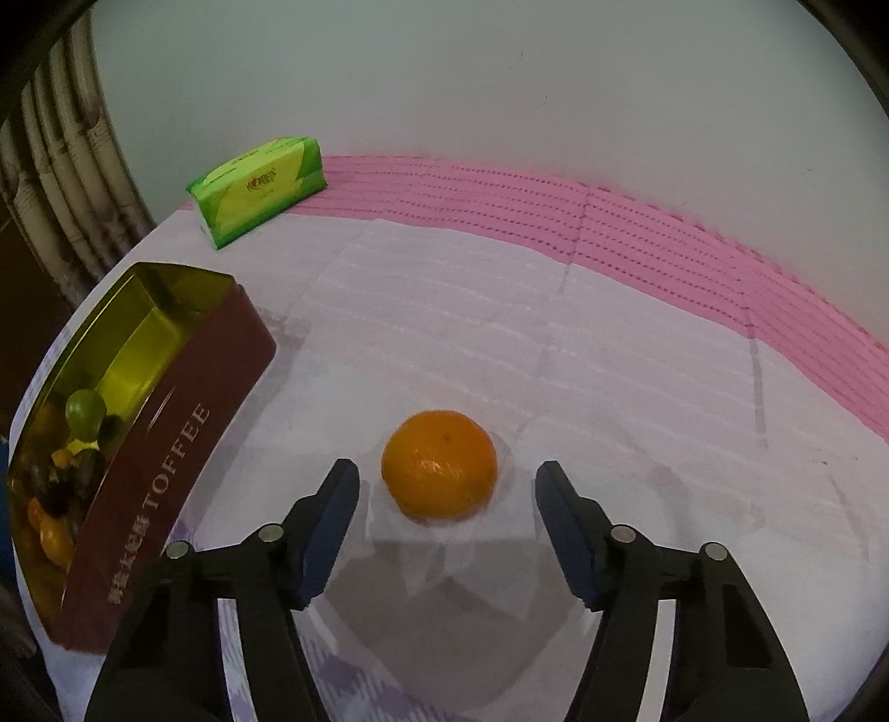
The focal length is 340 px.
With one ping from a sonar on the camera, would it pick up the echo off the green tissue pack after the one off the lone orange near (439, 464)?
Yes
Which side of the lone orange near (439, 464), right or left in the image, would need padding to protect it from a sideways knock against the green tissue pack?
Left
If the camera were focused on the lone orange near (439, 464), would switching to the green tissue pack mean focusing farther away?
Yes
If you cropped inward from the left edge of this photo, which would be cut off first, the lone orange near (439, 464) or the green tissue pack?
The green tissue pack
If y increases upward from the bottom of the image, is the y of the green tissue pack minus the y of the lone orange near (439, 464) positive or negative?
Positive
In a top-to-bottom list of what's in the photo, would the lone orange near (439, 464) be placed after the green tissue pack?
Yes
